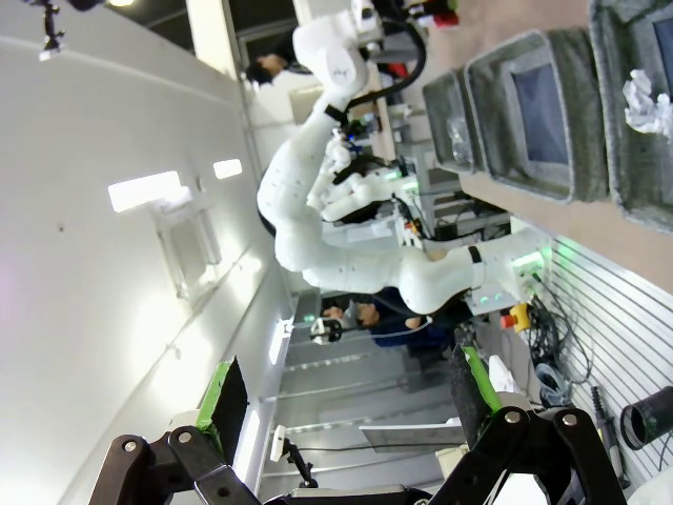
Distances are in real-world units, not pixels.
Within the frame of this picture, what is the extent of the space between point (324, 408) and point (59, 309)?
10.270ft

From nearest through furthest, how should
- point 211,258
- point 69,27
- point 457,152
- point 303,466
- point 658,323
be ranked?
point 658,323
point 303,466
point 457,152
point 69,27
point 211,258

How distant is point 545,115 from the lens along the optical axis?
1.674 feet

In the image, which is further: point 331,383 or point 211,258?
point 331,383

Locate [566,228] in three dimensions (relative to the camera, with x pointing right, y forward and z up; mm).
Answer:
(378, 544, 52)

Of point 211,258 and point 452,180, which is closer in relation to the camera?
point 452,180

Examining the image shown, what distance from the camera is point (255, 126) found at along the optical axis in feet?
18.824

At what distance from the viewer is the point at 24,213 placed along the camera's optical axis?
1.499 meters

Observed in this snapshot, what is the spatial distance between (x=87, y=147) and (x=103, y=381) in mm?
1515

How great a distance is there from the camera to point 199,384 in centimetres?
286.9

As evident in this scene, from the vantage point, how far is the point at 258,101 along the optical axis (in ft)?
18.366

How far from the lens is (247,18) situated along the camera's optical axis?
4958 millimetres

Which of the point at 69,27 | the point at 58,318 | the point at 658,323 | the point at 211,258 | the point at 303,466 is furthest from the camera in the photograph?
the point at 211,258

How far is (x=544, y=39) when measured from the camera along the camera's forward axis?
34.3 centimetres

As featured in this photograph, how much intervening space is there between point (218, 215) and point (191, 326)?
1651 millimetres

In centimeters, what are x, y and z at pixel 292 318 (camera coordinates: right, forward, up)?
(-61.8, 582.3, -87.5)

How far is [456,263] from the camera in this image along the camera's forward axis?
938mm

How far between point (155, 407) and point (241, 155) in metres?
4.379

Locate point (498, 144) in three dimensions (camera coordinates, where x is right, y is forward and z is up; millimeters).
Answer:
(302, 635, 212)

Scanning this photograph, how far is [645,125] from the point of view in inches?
10.09

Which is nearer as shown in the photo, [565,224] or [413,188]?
[565,224]

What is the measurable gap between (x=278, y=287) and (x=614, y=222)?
18.624ft

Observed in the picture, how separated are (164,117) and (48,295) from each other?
7.911ft
